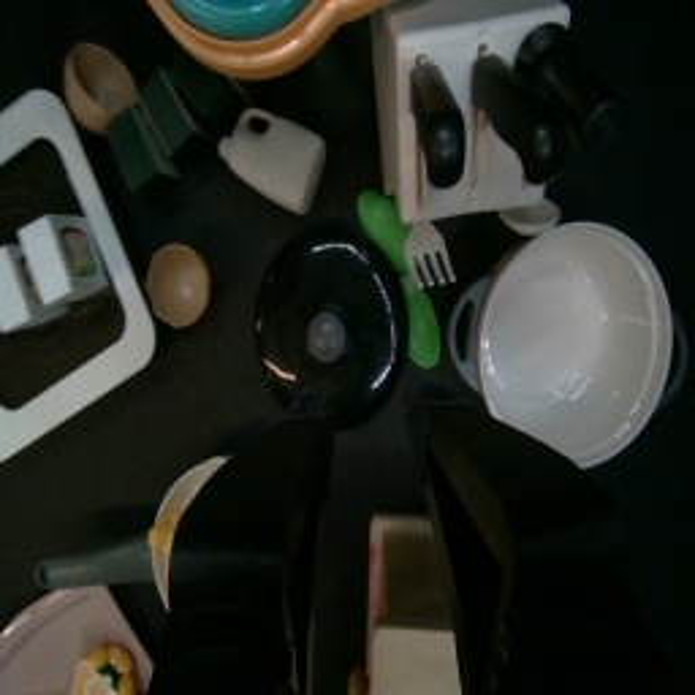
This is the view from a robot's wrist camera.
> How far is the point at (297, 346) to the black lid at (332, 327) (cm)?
3.4
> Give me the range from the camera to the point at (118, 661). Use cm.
34.1
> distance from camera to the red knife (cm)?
No red knife in this image
